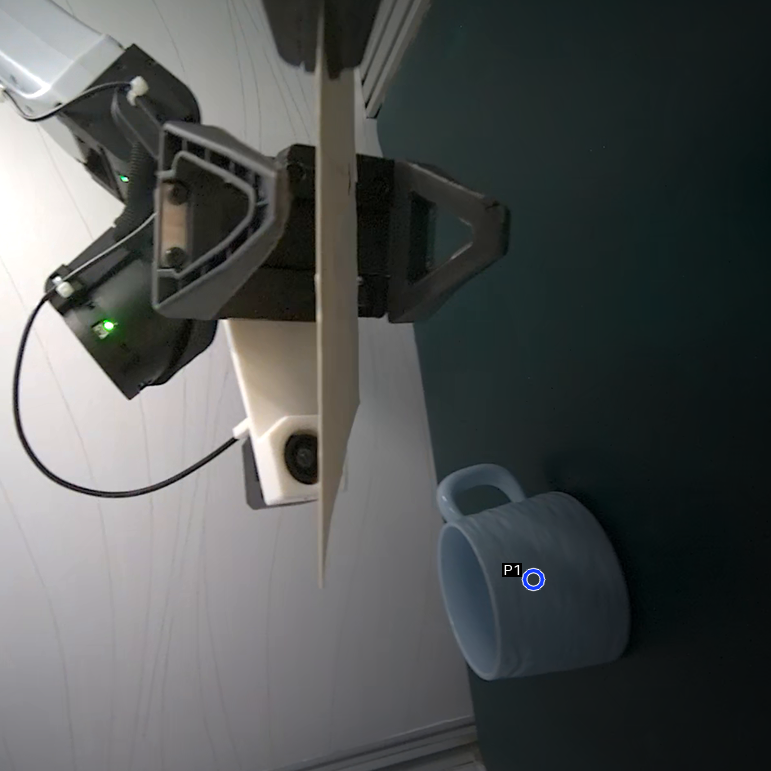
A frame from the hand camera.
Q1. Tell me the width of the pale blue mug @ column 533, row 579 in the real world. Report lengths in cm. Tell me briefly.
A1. Just about 11.7 cm.

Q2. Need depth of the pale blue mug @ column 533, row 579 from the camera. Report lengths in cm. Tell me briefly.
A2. 31.7 cm from the camera.

